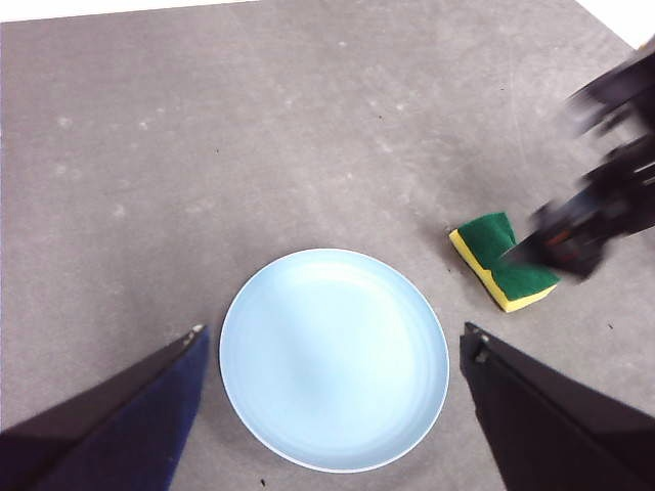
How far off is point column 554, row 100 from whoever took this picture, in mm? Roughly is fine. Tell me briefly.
Point column 554, row 100 sits about 742 millimeters away.
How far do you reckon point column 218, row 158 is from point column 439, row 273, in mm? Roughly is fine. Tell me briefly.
approx 283 millimeters
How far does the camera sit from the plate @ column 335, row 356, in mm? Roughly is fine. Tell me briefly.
Its depth is about 421 millimeters.
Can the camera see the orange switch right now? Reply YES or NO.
NO
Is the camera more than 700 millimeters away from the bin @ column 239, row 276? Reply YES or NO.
I don't see the bin anywhere in the frame.
